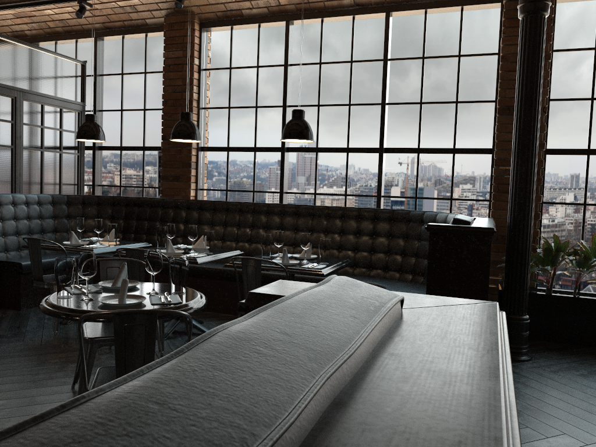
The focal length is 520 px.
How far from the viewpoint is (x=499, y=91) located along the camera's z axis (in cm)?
538

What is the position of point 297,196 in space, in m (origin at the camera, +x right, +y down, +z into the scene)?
(-0.01, -0.34, 6.44)

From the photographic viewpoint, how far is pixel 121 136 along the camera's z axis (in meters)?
7.32

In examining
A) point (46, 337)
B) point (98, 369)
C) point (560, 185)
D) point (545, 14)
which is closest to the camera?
point (98, 369)

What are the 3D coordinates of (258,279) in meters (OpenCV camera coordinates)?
(-0.29, 0.41, 3.81)

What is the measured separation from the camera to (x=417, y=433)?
0.43m

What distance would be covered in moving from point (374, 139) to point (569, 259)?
2.43m

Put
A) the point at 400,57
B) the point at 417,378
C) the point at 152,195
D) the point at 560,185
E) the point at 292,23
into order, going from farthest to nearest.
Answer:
the point at 152,195 → the point at 292,23 → the point at 400,57 → the point at 560,185 → the point at 417,378

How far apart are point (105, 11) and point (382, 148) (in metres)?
4.17

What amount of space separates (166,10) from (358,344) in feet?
22.8

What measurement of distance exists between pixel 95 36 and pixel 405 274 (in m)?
5.48

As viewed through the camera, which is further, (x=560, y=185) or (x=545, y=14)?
(x=560, y=185)

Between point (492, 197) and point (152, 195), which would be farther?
point (152, 195)

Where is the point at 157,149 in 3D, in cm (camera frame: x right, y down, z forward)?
(-194, -101, 711)

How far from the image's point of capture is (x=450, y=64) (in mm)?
5734

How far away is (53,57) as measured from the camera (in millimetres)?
6821

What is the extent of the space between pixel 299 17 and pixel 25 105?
3.58m

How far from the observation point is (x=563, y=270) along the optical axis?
543 cm

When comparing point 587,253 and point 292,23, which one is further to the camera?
point 292,23

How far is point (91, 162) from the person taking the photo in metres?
7.54

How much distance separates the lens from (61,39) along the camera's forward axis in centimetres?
753

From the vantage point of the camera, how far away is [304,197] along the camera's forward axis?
6.41 metres

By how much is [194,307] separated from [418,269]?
300 centimetres
